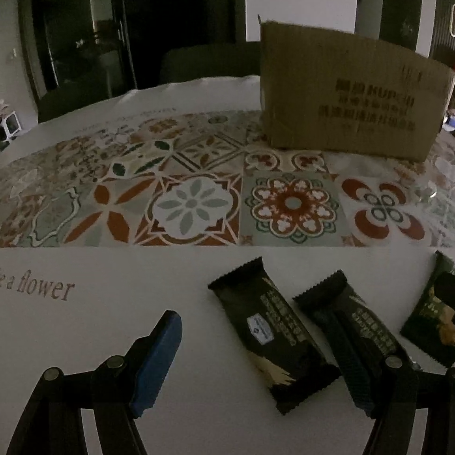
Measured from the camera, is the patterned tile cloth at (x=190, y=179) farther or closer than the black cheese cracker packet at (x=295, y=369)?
farther
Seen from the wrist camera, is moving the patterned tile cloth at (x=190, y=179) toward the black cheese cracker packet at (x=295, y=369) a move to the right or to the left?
right
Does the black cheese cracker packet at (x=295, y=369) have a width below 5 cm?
Yes.
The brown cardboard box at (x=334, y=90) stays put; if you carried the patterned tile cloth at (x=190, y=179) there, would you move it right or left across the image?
right
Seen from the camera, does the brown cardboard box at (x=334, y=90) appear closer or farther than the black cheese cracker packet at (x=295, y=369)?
farther
